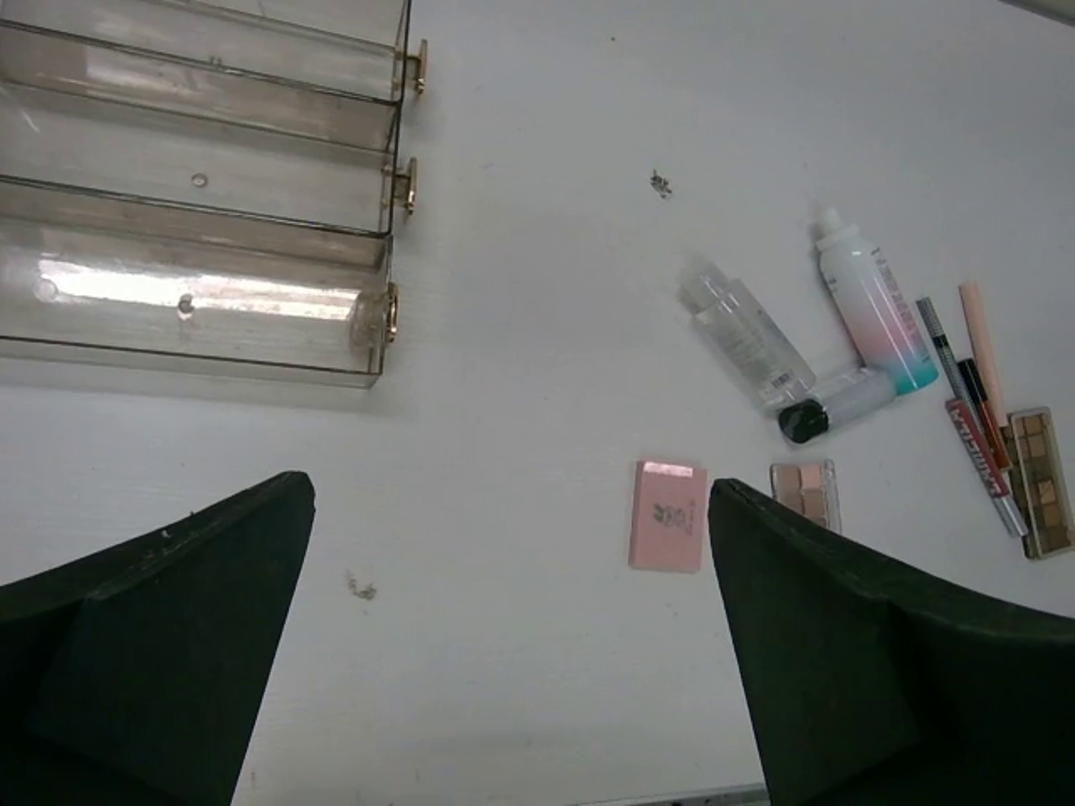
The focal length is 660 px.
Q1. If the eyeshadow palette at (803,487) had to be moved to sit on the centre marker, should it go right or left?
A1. Left

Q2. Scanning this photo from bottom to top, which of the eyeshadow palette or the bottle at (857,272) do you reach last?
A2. The bottle

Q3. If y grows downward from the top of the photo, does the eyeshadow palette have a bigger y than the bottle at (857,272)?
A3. Yes

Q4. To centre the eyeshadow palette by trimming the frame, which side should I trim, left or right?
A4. Left

